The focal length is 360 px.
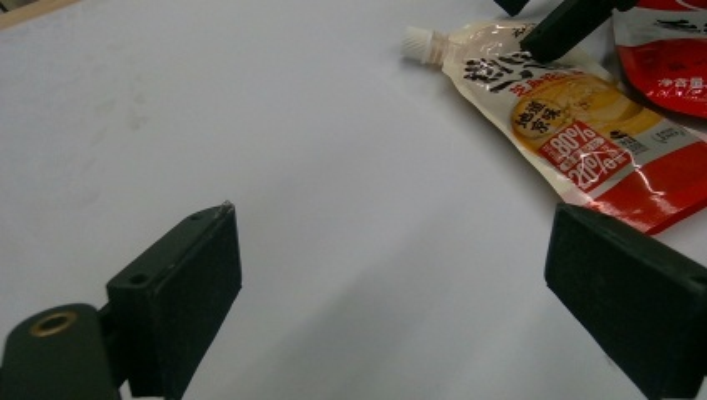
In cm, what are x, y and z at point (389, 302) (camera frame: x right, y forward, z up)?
(1.4, 14.5, -4.1)

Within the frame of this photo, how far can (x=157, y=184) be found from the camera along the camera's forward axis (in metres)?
0.187

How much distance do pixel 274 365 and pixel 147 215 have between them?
0.099 meters

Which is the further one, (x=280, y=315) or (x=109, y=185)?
(x=109, y=185)

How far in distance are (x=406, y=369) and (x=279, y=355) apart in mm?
47

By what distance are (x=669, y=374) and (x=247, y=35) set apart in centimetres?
28.1

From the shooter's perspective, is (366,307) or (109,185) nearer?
(366,307)

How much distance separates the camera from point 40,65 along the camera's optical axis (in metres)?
0.255

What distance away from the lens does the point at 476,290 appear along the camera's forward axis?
0.475 ft

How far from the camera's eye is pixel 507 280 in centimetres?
14.6

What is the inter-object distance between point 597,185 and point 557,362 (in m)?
0.076

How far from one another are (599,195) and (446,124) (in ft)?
0.266

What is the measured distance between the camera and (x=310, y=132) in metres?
0.201

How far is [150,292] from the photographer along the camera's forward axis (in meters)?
0.060

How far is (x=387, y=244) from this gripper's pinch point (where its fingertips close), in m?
0.048

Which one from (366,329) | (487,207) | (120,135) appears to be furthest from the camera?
(120,135)

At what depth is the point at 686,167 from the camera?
0.148 metres

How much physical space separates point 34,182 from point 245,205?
0.122 m

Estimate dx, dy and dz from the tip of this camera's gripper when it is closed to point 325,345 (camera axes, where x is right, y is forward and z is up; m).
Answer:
(-0.020, 0.023, -0.048)

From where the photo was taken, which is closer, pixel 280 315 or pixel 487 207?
pixel 280 315

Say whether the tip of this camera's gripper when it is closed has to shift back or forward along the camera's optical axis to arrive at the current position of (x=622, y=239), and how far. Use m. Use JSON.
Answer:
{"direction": "back", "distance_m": 0.041}

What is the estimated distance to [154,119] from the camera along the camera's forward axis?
0.216 metres

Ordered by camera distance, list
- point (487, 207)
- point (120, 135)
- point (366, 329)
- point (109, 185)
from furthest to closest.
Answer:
point (120, 135), point (109, 185), point (487, 207), point (366, 329)

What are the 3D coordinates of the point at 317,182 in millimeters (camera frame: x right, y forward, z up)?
(-18, 181, 9)

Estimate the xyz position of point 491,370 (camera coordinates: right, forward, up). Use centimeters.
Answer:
(4.9, 12.8, -6.1)

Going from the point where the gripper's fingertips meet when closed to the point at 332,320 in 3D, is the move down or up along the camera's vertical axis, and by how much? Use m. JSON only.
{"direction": "down", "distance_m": 0.040}

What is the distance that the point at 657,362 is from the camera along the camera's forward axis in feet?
0.211
